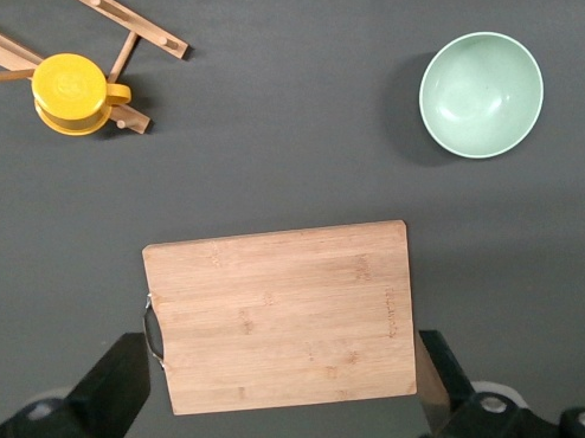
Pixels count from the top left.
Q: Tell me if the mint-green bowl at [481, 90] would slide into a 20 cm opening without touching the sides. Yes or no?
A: yes
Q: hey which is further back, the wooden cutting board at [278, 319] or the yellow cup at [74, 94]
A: The wooden cutting board lies farther out.
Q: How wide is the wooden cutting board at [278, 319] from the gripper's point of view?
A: Just about 32.4 cm.
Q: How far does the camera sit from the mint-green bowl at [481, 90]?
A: That's 53.6 cm.
